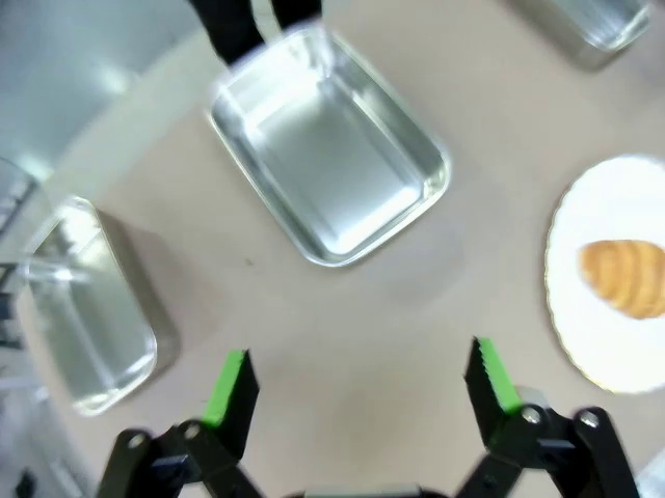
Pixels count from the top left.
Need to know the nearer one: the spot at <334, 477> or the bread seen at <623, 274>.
the bread seen at <623, 274>
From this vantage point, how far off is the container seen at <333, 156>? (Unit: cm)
roughly 31.6cm
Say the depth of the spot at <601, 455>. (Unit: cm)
roughly 6.8cm
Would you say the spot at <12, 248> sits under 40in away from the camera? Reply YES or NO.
NO
